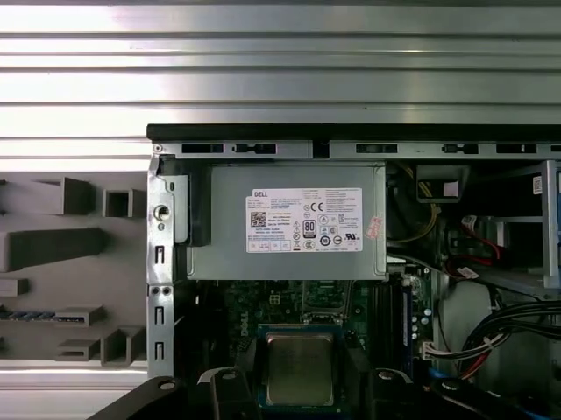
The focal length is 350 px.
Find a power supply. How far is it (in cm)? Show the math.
Position in the image: (298, 223)
Edge pixels: (208, 221), (371, 220)
Size in the image = √((371 - 208)² + (221 - 220)²) = 163 px
Real size ≈ 10.8 cm
Distance from the camera = focal length × real size / size in the image = 350 × 10.8 / 163 = 23.2 cm
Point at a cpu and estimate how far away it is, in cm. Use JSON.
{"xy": [298, 368], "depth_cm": 14.9}
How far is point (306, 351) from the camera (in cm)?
14.9
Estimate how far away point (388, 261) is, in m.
0.38
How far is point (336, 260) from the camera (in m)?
0.23
